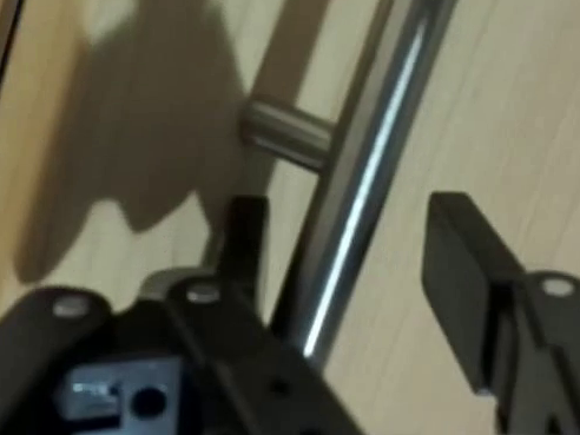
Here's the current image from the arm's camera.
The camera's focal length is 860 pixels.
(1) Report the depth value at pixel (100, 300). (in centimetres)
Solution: ~12.0 centimeters
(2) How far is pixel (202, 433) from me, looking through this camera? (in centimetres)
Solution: ~11.7 centimeters
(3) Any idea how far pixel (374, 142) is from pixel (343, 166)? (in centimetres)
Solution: ~0.6 centimeters
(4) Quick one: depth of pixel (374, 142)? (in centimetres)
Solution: ~13.8 centimeters
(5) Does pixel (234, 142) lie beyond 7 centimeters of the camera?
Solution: yes
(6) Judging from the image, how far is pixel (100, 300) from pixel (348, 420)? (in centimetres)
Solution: ~4.3 centimeters
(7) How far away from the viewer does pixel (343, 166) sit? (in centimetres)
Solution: ~14.0 centimeters
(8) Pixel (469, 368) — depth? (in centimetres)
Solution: ~14.9 centimeters
